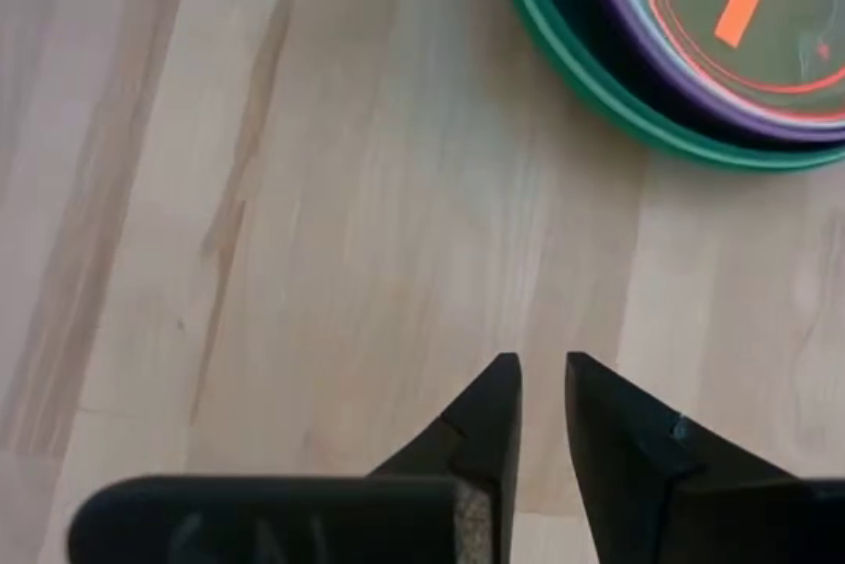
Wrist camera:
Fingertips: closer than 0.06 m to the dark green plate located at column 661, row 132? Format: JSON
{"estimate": false}
